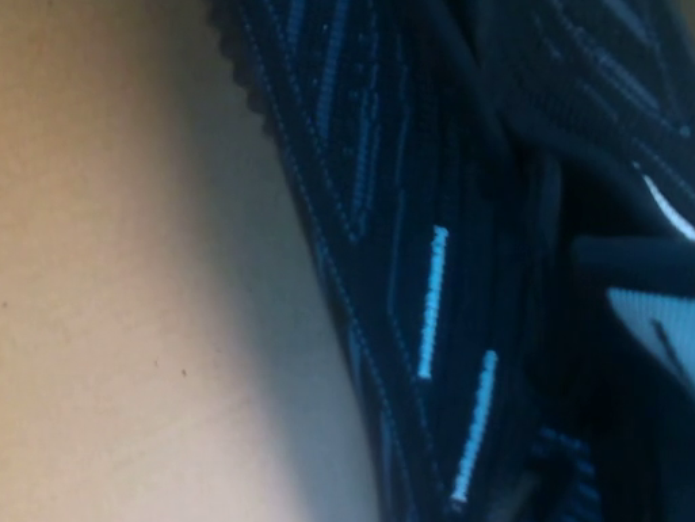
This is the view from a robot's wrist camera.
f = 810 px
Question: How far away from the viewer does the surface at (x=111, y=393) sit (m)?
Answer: That's 0.198 metres.

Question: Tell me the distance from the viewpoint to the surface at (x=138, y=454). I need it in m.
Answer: The surface at (x=138, y=454) sits about 0.199 metres away.

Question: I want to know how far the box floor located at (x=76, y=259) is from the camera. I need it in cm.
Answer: Approximately 19.6 centimetres.

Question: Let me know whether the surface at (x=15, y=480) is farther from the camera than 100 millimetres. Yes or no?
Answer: Yes.

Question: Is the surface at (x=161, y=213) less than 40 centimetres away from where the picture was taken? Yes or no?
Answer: Yes.

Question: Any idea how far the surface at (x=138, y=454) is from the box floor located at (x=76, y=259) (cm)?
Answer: Around 4.9 centimetres, point to point.

